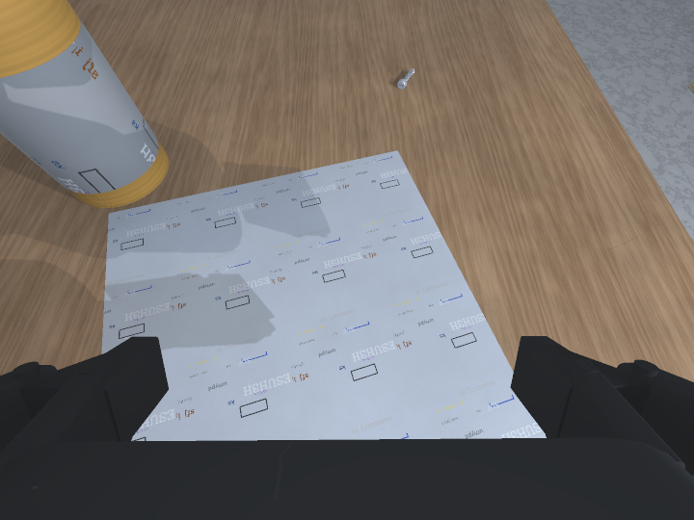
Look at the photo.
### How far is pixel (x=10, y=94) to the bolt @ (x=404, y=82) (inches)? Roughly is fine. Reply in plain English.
Between pixel (x=10, y=94) and the bolt @ (x=404, y=82), the distance is 10 inches.

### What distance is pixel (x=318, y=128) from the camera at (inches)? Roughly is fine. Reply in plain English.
In this image, the depth of pixel (x=318, y=128) is roughly 10 inches.

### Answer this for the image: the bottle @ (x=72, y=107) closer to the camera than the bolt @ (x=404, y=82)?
yes

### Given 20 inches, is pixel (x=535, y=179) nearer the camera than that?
yes

